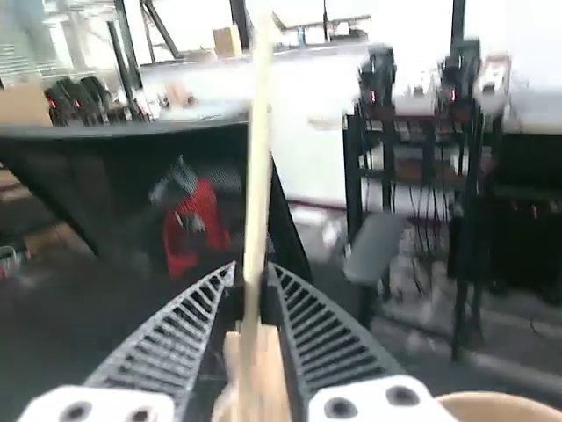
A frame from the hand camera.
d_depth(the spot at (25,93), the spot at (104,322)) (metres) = 1.4
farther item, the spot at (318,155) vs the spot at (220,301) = spot at (318,155)
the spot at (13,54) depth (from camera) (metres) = 2.3
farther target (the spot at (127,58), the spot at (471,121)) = spot at (127,58)
